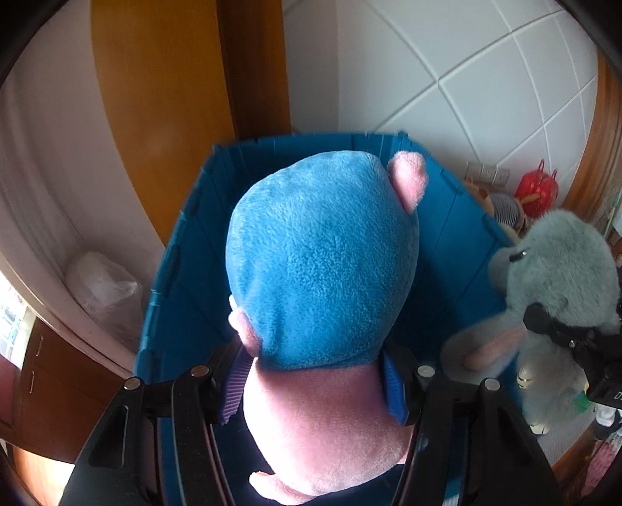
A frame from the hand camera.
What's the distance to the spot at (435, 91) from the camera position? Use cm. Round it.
Roughly 48 cm

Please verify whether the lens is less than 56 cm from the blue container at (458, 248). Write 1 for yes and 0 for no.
1

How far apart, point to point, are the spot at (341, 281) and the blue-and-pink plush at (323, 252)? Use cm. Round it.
Roughly 1 cm

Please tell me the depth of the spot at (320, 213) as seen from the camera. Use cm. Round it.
Roughly 8 cm

